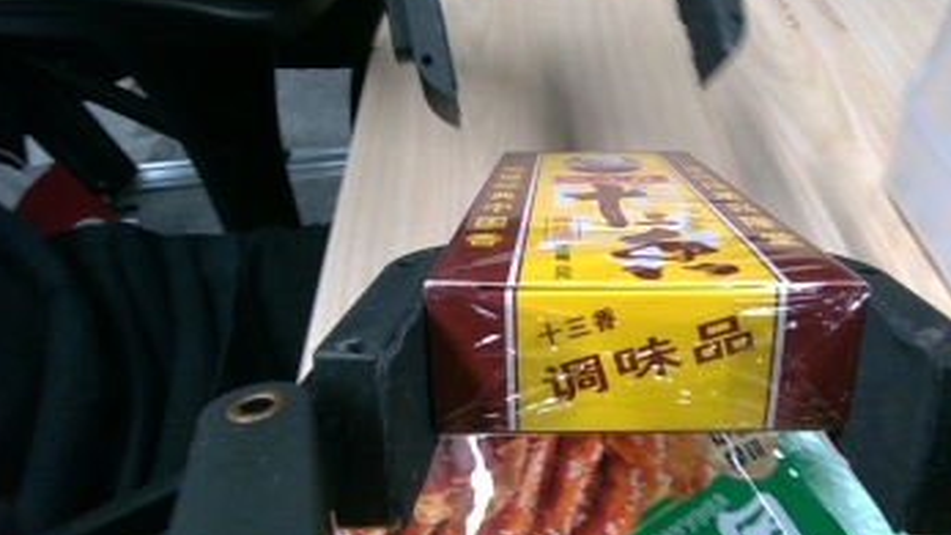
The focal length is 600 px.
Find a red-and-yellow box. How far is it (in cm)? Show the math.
Pixel: (639, 311)
Edges: (426, 294), (867, 288)
Span in the image = sqrt((867 - 426)^2 + (294 - 288)^2) = 441 px
True span: about 5.7 cm
Distance = focal length * true span / span in the image = 600 * 5.7 / 441 = 7.8 cm
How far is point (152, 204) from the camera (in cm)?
132.6
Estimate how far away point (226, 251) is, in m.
0.354
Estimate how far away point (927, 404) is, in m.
0.067
